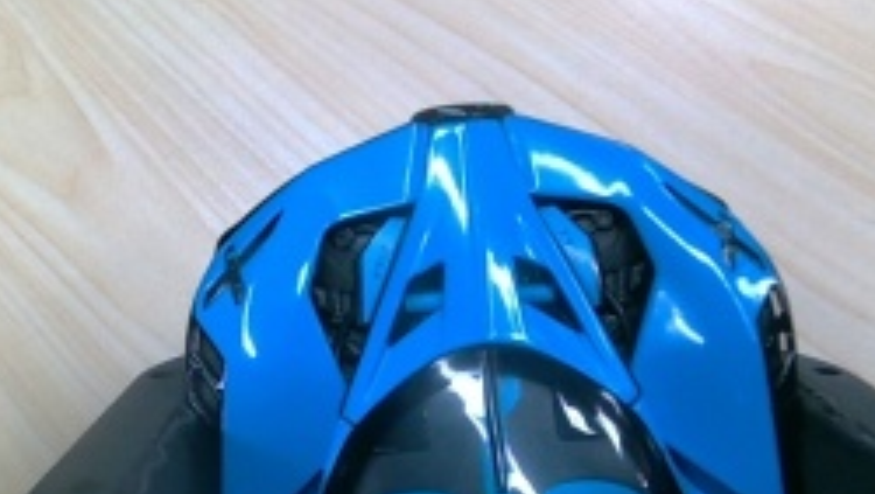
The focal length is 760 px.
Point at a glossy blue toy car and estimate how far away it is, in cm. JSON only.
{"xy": [491, 341], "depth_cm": 7.0}
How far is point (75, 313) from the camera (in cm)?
22.5
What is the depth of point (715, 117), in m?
0.228
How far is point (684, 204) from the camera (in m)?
0.075
